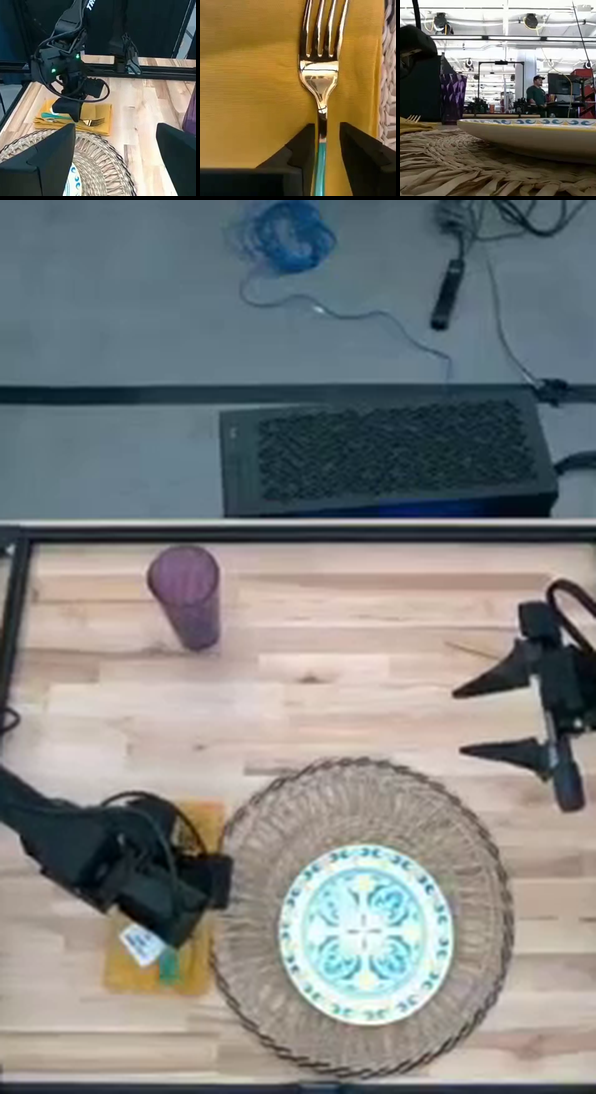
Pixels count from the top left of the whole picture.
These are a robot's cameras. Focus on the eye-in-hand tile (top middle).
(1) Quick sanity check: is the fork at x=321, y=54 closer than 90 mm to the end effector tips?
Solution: Yes.
